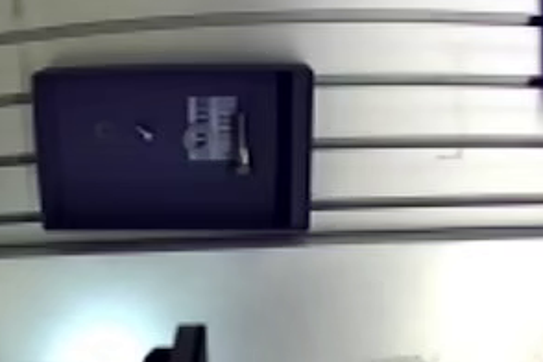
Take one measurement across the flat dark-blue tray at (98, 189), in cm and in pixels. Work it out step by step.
Actual size ≈ 21.0 cm
Opposite edges: (36, 148), (311, 148)
Size in pixels = 311 - 36 = 275 px
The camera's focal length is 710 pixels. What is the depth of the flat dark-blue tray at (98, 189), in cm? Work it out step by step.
Depth = focal length * actual size / size in pixels = 710 * 21.0 / 275 = 54.2 cm
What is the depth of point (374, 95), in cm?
53.5
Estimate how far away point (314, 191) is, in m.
0.563
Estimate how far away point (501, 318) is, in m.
0.594
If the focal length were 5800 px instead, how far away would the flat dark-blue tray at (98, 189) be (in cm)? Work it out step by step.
Depth = focal length * actual size / size in pixels = 5800 * 21.0 / 275 = 442.9 cm
